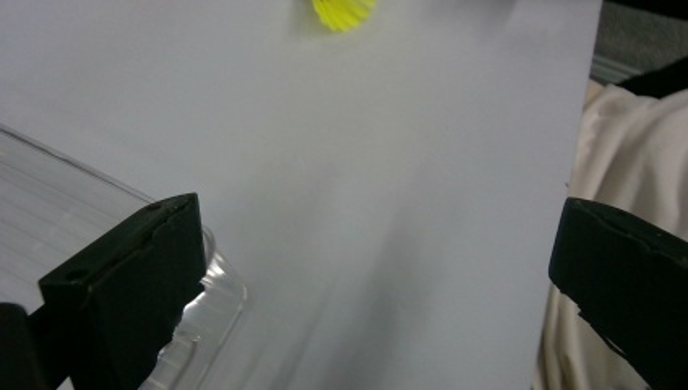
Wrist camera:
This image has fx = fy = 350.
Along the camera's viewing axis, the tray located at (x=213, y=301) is 19 centimetres out.
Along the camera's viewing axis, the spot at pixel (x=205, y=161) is 23 centimetres out.
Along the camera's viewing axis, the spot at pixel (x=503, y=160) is 24 centimetres out.
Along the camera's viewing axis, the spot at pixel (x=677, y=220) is 21 centimetres out.
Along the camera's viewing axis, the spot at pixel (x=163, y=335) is 7 centimetres out.
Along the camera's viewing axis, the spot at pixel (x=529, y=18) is 31 centimetres out.
